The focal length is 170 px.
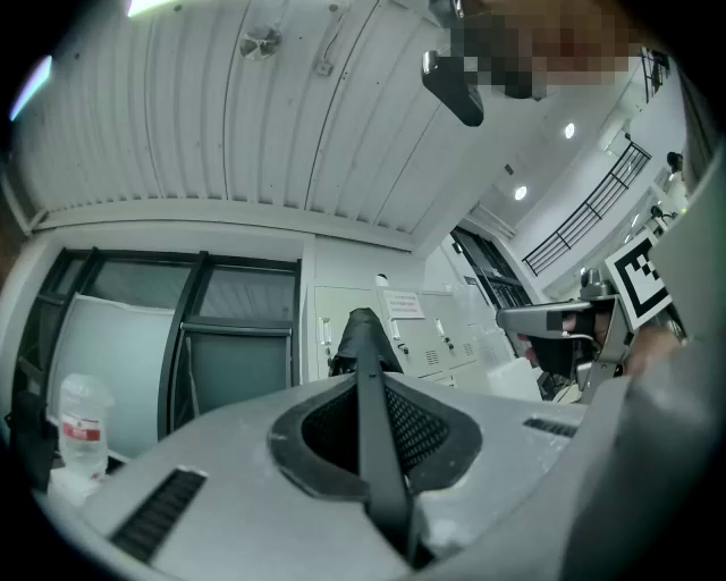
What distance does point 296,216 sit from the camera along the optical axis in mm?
1394

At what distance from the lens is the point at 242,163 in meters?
0.98

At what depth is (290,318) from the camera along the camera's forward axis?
1392 millimetres

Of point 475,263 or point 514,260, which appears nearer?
point 475,263

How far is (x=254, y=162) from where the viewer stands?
100.6 centimetres

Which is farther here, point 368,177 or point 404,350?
point 368,177

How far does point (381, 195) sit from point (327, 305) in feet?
4.23

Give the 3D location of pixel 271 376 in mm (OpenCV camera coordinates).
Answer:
(-640, 601, 1038)

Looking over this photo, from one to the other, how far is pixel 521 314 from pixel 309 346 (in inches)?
22.51

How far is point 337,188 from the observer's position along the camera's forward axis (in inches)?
53.50

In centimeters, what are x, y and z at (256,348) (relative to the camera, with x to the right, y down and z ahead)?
(-76.6, 42.4, 108.1)

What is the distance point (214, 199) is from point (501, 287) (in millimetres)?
4984

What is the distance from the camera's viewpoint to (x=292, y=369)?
1.06 meters

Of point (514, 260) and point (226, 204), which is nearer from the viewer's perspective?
point (226, 204)

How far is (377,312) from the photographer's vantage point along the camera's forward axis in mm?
741

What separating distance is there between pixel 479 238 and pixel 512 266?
1.43 metres

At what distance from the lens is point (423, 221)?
5.719 ft
